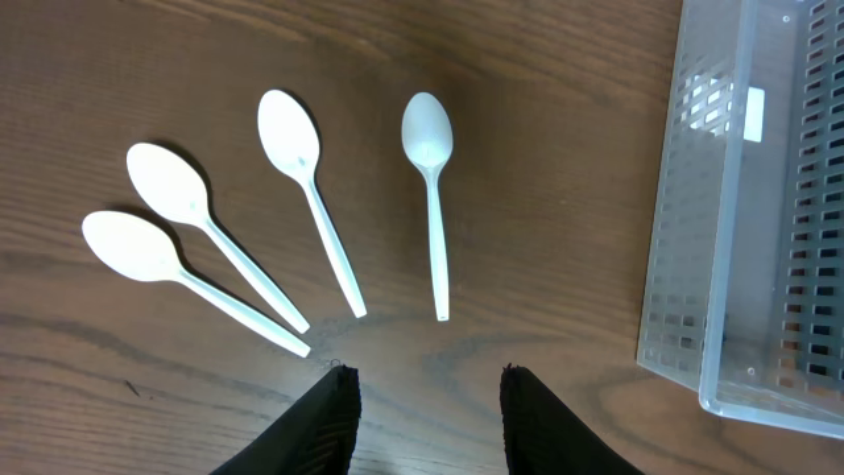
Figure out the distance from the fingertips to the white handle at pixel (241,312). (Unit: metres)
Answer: 0.235 metres from the fingertips.
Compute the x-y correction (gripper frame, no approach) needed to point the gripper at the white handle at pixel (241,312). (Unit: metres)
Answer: In the end effector's frame, pointing the fingers straight at the white handle at pixel (241,312) calls for a shift of 0.126 metres left and 0.102 metres down.
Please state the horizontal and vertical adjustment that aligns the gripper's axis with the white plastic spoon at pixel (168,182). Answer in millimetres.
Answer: The gripper should go 177 millimetres left and 23 millimetres down.
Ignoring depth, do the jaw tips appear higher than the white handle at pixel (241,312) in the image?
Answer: No.
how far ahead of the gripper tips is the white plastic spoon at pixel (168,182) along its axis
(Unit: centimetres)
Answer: 20.9 centimetres or so.
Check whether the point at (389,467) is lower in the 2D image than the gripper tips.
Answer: Yes.
